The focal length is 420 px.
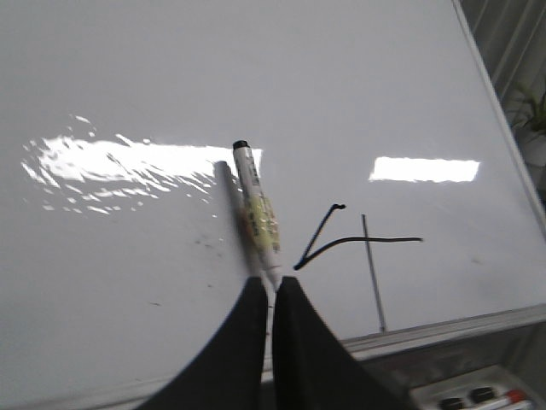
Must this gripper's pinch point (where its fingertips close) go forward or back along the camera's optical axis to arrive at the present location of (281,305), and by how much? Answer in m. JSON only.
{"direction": "back", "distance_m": 0.019}

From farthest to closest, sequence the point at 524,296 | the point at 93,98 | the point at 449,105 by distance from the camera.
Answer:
the point at 449,105
the point at 524,296
the point at 93,98

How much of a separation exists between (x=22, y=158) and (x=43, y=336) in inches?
4.55

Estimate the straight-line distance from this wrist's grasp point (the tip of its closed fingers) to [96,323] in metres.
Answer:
0.20

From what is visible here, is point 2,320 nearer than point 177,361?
Yes

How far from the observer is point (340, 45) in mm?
497

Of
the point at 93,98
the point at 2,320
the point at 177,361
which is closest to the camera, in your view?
the point at 2,320

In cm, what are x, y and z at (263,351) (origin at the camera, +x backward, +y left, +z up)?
(-7.7, 0.2, -3.0)

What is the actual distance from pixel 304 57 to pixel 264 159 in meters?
0.14

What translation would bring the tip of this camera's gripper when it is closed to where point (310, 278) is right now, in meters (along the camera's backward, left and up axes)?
(-0.242, -0.032, -0.044)

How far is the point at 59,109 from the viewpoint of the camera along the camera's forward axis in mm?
305

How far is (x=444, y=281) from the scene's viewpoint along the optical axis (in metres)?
0.44

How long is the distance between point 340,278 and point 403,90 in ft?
0.91

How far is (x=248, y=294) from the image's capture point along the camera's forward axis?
3.94 inches

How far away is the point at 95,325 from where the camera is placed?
26.6cm

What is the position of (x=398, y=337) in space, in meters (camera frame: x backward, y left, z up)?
(-0.378, -0.112, -0.134)

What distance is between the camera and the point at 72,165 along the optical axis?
0.30 m

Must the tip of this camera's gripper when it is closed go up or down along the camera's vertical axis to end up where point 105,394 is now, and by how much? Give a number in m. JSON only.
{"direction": "down", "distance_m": 0.091}

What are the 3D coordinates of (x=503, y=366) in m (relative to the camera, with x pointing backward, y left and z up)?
(-0.655, -0.355, -0.275)

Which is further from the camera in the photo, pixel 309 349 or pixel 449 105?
pixel 449 105

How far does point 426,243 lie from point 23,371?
37.1 centimetres

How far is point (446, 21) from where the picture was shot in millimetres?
656

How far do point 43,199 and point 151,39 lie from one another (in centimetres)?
16.8

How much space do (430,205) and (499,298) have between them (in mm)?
127

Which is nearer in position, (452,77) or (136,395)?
(136,395)

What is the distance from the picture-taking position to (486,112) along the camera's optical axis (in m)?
0.62

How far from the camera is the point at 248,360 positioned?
0.07m
